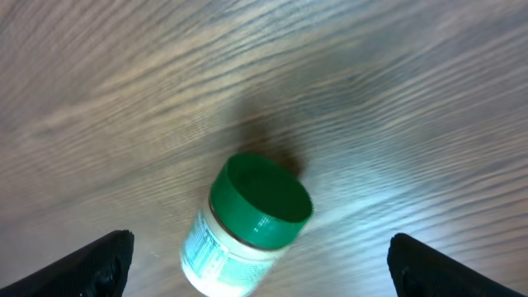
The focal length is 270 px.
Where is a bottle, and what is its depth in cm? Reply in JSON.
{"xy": [253, 215], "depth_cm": 14.2}
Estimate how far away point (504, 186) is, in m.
0.181
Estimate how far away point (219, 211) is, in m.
0.151
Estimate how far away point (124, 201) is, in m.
0.252
